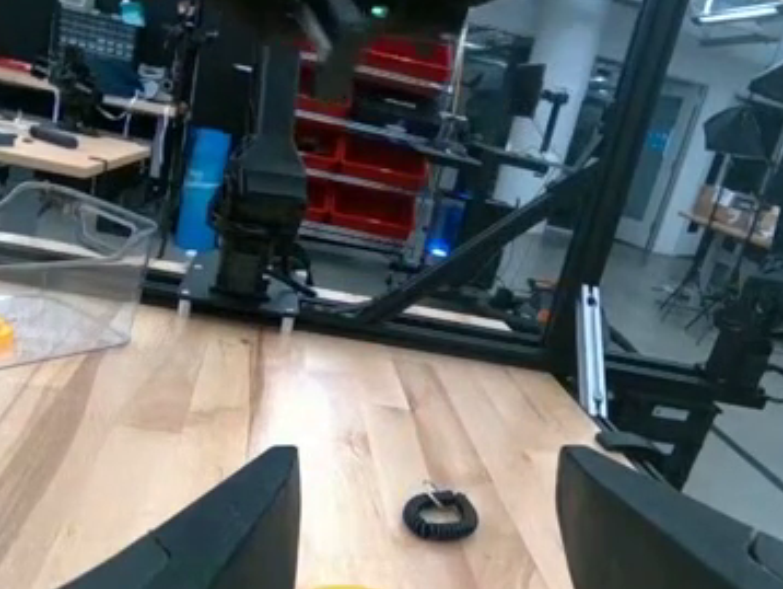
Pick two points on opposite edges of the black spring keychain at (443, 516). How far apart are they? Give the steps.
Physical size ~ 4.6 cm
Edges: (408, 503), (475, 529)
Size in pixels = sqrt((475 - 408)**2 + (529 - 503)**2) = 72 px
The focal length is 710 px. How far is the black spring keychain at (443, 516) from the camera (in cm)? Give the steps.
Depth = focal length * physical size / size in pixels = 710 * 4.6 / 72 = 45.4 cm
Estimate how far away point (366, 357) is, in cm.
73.9
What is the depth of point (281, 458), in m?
0.101
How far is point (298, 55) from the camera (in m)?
0.680
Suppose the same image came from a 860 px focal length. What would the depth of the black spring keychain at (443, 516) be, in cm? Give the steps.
Depth = focal length * physical size / size in pixels = 860 * 4.6 / 72 = 54.9 cm
